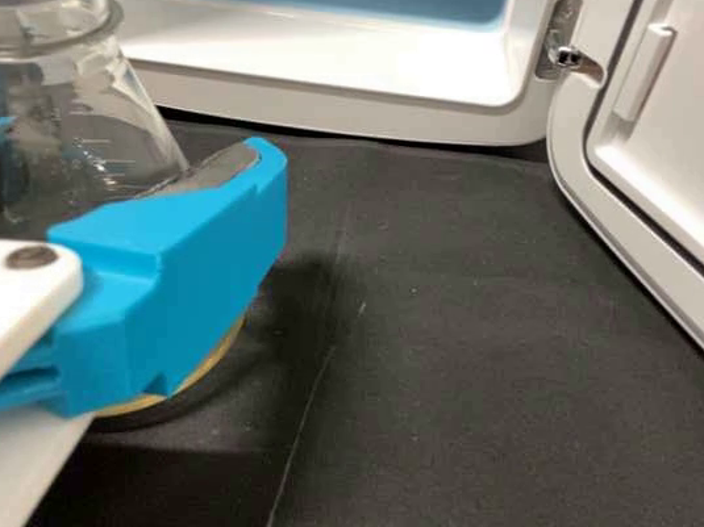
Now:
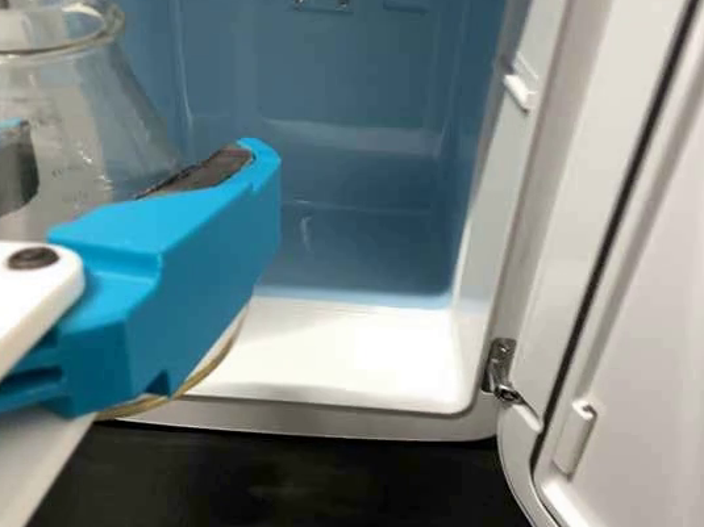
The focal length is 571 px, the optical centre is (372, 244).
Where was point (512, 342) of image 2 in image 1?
[577, 2]
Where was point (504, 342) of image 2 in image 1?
[568, 4]
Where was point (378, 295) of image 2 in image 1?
[420, 17]
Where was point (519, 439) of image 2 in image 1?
[574, 109]
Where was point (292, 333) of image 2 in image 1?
[326, 38]
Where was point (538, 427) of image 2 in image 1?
[600, 83]
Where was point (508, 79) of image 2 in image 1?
out of view
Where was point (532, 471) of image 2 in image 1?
[585, 139]
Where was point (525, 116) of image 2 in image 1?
out of view
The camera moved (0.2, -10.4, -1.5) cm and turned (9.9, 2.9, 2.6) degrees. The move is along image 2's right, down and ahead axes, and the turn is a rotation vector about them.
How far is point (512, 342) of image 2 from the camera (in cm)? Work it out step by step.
Match in image 1: (577, 2)
Lens distortion: small
Without the rotation = (577, 2) rotated by (-9.9, -2.9, -2.6) degrees = (526, 107)
Shift in y = 107 - 342 = -235 px
Pixels from centre = 107 - 244 = -137 px
Depth = (focal length · move down - pixels from centre · move ahead) / shift = (571 · (-10.4) - (-137) · (-1.5)) / (-235) = (-5938.4 - 205.5) / (-235) = -6143.9 / (-235) = 26.1 cm
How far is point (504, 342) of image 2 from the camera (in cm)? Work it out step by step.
Match in image 1: (568, 4)
Lens distortion: small
Without the rotation = (568, 4) rotated by (-9.9, -2.9, -2.6) degrees = (518, 109)
Shift in y = 109 - 342 = -233 px
Pixels from centre = 109 - 244 = -135 px
Depth = (focal length · move down - pixels from centre · move ahead) / shift = (571 · (-10.4) - (-135) · (-1.5)) / (-233) = (-5938.4 - 202.5) / (-233) = -6140.9 / (-233) = 26.4 cm
